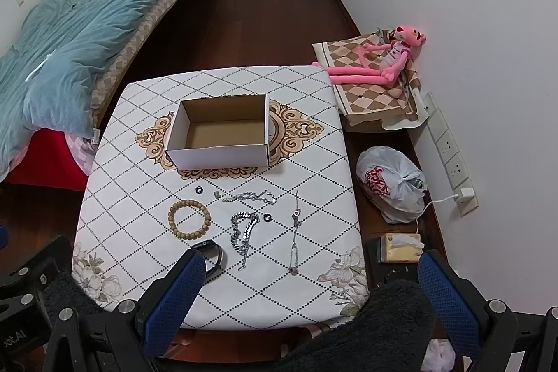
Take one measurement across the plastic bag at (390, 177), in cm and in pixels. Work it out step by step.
Actual span ~ 30.9 cm
Edges: (369, 148), (418, 216)
Apparent span = sqrt((418 - 369)**2 + (216 - 148)**2) = 84 px
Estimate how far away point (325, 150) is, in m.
0.488
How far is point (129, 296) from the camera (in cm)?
31.6
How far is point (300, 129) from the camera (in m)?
0.508
